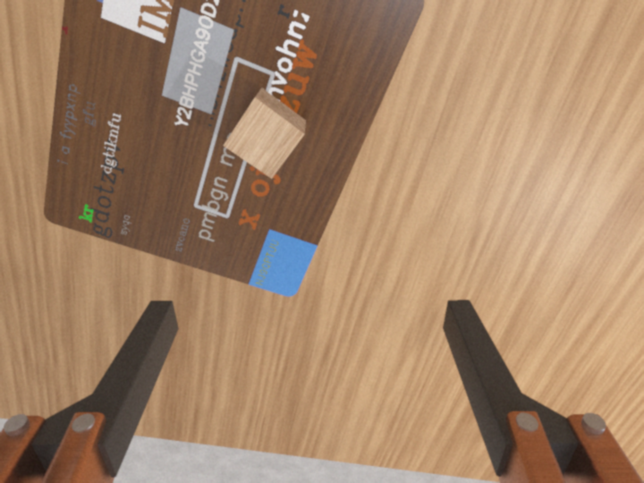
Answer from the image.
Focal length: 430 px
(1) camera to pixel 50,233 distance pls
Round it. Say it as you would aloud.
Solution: thirty-seven centimetres
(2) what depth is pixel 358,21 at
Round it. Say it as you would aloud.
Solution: thirty centimetres
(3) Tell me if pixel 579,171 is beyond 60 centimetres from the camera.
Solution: no
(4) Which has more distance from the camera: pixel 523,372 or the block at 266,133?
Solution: pixel 523,372
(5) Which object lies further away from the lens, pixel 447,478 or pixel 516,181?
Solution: pixel 447,478
